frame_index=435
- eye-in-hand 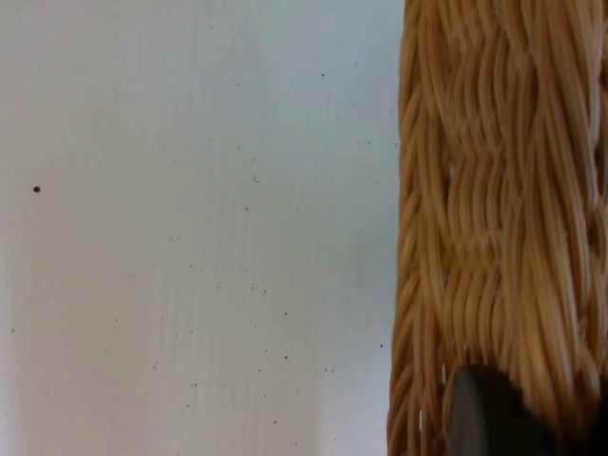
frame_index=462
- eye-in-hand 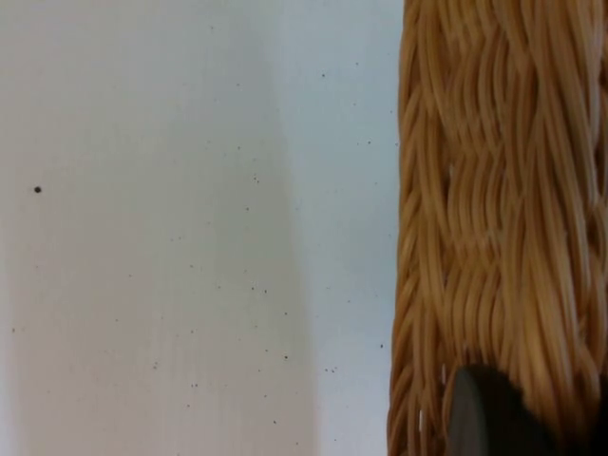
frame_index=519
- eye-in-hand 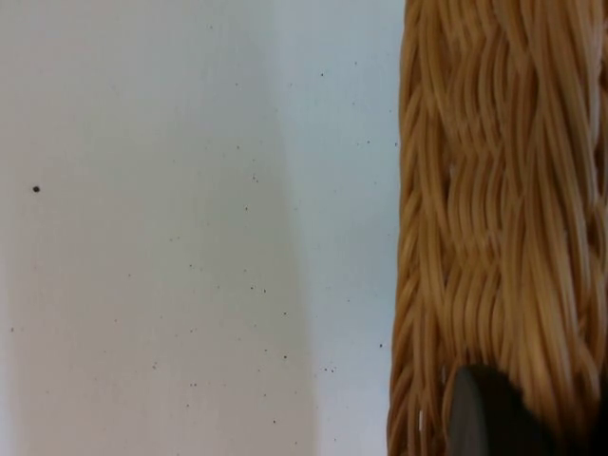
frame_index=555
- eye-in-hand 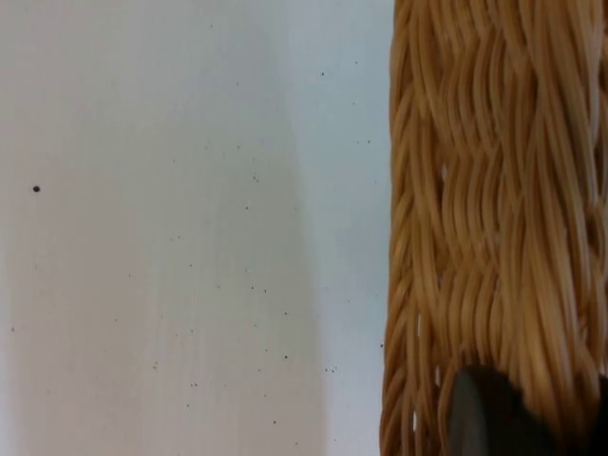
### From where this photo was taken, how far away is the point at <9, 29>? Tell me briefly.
About 228 mm.

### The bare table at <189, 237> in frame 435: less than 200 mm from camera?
No

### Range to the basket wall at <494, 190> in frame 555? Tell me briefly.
It's roughly 118 mm from the lens.

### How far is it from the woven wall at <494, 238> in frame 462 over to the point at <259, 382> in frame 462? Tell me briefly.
Best guess: 177 mm.

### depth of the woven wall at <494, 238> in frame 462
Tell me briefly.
Its depth is about 110 mm.

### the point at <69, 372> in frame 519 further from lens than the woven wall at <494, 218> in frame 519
Yes

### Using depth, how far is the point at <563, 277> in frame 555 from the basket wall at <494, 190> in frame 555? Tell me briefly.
Around 24 mm, point to point.

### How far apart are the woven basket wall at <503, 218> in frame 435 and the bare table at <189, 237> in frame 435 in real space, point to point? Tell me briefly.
My estimate is 176 mm.

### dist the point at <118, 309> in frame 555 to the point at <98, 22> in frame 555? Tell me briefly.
Looks like 120 mm.

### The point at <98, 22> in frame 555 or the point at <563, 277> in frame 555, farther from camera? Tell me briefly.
The point at <98, 22> in frame 555 is further.

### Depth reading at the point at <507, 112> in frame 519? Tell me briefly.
It's 108 mm away.

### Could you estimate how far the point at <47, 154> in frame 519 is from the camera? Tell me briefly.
I'd estimate 232 mm.

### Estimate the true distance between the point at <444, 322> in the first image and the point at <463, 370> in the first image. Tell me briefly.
My estimate is 13 mm.

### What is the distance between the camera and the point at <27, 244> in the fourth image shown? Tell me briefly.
Depth: 226 mm.

